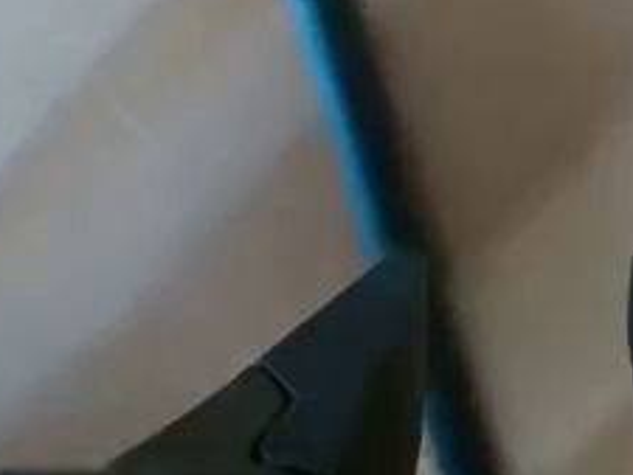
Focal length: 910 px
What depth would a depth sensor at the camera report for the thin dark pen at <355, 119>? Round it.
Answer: Around 15 centimetres.
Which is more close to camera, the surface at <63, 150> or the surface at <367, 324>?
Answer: The surface at <367, 324>.
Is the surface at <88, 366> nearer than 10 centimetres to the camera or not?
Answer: Nope.
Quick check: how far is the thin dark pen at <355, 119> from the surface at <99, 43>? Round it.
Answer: Around 5 centimetres.
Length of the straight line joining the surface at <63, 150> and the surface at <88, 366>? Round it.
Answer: Around 4 centimetres.
